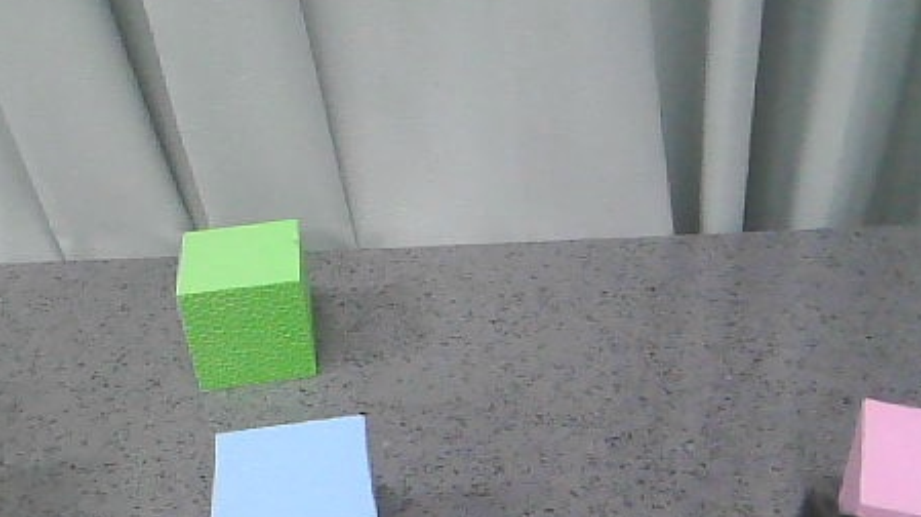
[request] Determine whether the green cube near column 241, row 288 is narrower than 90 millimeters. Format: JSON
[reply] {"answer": true}
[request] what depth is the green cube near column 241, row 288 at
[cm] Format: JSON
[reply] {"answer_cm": 48.6}
